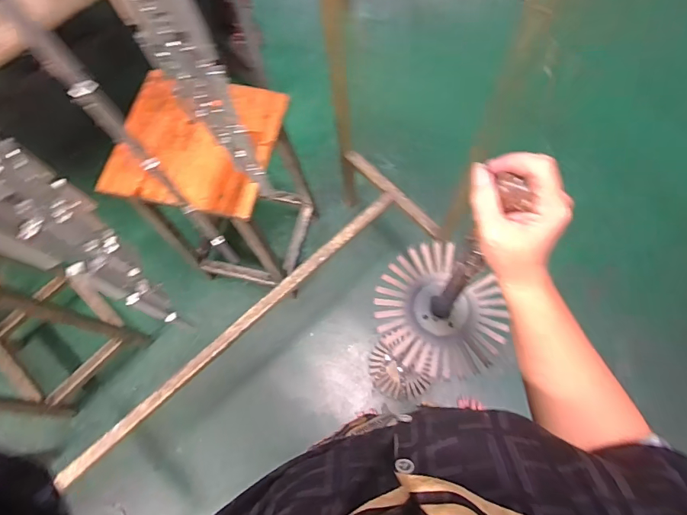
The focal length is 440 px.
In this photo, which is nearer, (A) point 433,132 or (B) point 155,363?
(B) point 155,363

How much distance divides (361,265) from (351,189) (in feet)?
0.801

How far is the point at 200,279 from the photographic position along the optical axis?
4.750ft

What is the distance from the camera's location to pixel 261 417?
4.322 feet

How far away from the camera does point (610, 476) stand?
10.71 inches

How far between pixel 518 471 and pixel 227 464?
1.139 meters

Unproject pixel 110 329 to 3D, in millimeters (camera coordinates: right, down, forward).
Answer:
(-654, 203, 1289)

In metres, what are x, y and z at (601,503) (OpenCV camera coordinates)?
(0.155, 0.148, 0.254)

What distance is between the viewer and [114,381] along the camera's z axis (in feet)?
4.615

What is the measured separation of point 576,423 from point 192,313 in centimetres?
122.2

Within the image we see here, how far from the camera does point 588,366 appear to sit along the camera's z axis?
37.6 cm

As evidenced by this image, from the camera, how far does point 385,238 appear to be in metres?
1.392

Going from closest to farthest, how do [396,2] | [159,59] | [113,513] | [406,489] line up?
1. [406,489]
2. [159,59]
3. [113,513]
4. [396,2]

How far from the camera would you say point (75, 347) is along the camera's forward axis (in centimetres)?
144.7

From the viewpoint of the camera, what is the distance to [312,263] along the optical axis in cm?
112.7

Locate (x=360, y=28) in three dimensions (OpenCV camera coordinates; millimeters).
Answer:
(75, -975, 1874)

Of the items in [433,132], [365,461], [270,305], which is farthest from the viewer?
[433,132]

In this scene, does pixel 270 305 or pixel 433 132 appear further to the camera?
pixel 433 132

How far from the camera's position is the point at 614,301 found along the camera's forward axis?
5.100 ft

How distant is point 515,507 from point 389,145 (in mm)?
1506

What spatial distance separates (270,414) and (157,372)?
37.6 centimetres

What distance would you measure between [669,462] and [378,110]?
148.8cm

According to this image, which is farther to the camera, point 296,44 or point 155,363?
point 296,44
